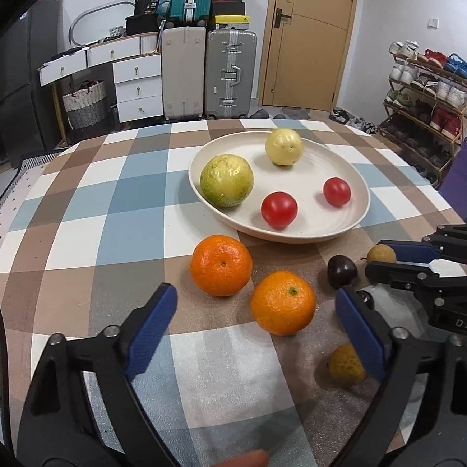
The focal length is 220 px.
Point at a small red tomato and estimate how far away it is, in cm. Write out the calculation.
Position in the image: (278, 206)
Edge pixels: (266, 222), (291, 196)
Size in the image = sqrt((291 - 266)**2 + (222 - 196)**2) = 36 px
Real size ~ 3.4 cm
Depth = focal length * real size / size in the image = 220 * 3.4 / 36 = 20.8 cm
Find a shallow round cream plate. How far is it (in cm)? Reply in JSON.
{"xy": [318, 221], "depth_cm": 24.3}
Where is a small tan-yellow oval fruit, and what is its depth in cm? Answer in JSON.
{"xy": [382, 252], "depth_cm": 18.1}
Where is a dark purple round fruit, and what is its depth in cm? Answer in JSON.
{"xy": [342, 269], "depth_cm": 17.2}
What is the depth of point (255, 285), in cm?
18.3
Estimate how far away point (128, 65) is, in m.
1.243
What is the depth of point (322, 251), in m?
0.217
